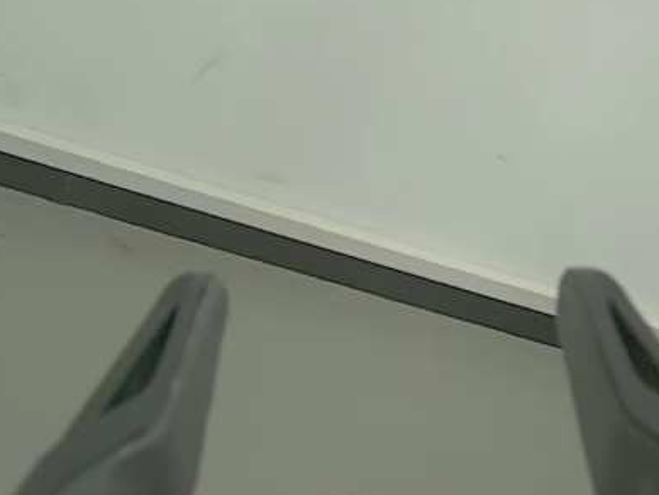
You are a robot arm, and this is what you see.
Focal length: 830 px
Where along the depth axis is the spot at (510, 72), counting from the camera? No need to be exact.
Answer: 71 cm.
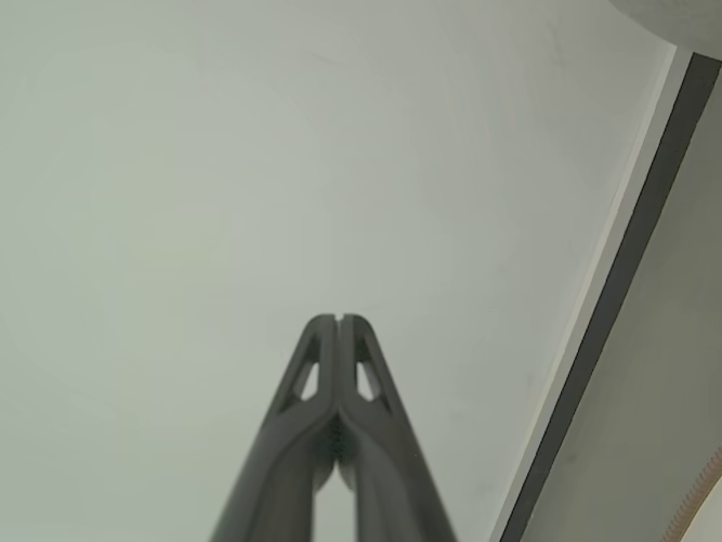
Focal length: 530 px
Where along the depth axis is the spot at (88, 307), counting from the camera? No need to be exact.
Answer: 72 cm.
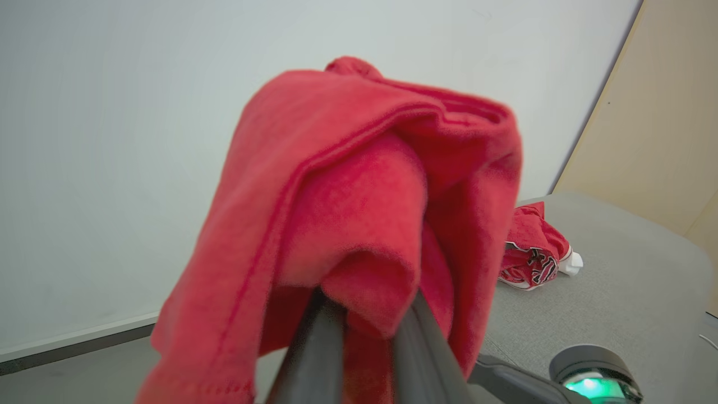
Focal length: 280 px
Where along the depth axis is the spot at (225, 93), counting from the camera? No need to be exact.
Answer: 52 cm.
